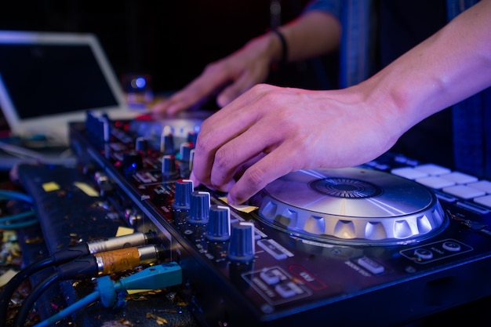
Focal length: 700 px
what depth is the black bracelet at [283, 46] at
about 815mm
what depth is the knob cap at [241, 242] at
about 387mm
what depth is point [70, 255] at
about 428mm
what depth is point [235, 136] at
about 452mm
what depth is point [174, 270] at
about 412mm
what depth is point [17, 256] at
about 494mm
